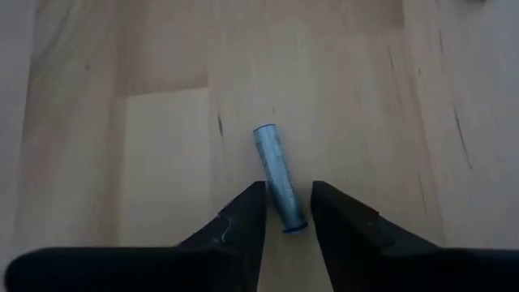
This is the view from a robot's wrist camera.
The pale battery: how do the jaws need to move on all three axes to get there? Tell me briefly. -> Should be 4 mm left, 9 mm up and 3 mm back.
